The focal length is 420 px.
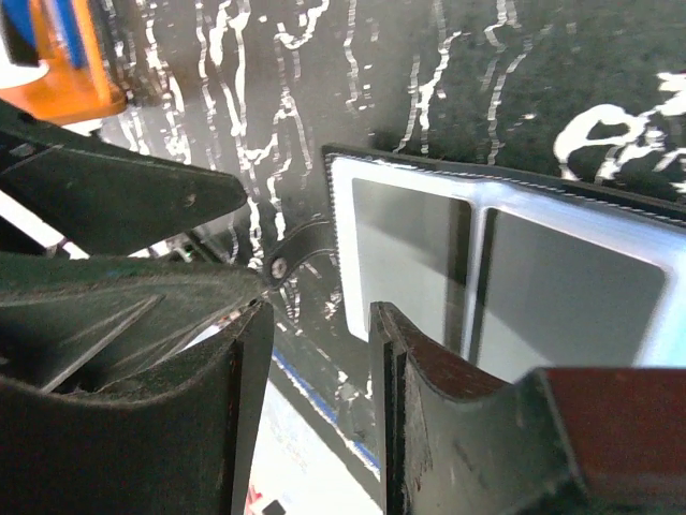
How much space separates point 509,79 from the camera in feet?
0.42

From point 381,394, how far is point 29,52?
1.601 ft

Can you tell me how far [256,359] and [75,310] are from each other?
0.06 meters

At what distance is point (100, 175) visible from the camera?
0.16 metres

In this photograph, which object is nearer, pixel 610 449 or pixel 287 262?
pixel 610 449

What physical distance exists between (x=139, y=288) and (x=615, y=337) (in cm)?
14.2

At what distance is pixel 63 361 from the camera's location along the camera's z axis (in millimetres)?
132

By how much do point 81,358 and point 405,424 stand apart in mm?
107

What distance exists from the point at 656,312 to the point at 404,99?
10.7 cm

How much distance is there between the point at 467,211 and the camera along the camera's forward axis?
5.70 inches

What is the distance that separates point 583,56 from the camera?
11.0 centimetres

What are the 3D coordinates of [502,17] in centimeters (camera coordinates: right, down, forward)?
(4.6, -6.9, 12.1)

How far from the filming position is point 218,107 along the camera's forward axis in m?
0.28

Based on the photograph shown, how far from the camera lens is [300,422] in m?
0.41

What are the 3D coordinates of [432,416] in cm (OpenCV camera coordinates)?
(1.3, 2.3, 6.0)

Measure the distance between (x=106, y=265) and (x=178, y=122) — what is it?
0.25 m

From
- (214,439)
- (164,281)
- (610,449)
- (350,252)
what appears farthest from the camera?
(350,252)

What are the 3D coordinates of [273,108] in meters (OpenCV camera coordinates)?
(-0.038, -0.081, 0.229)

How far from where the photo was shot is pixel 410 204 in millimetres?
163

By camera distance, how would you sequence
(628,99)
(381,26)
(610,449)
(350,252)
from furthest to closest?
(350,252), (381,26), (628,99), (610,449)

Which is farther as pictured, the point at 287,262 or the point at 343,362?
the point at 343,362

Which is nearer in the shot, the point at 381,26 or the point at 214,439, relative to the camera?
the point at 214,439

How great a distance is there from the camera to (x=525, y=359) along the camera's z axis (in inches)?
5.89
